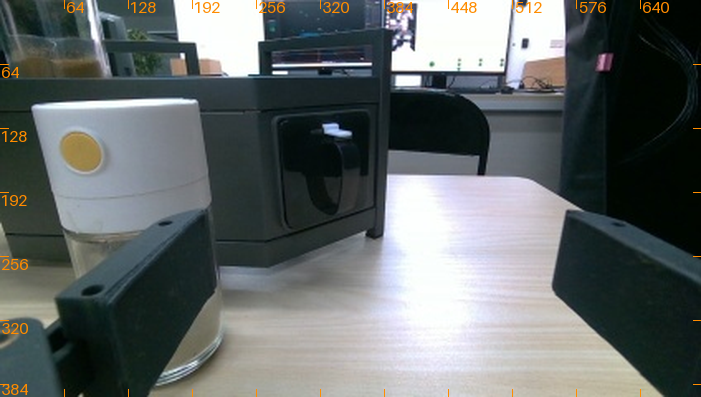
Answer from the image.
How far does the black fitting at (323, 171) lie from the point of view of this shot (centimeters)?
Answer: 20.8
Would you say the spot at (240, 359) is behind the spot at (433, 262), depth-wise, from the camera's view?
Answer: No
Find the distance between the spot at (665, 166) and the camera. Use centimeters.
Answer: 115.1
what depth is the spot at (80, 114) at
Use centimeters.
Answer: 11.7
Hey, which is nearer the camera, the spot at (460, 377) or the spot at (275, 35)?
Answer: spot at (460, 377)
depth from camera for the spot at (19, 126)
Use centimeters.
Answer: 20.8
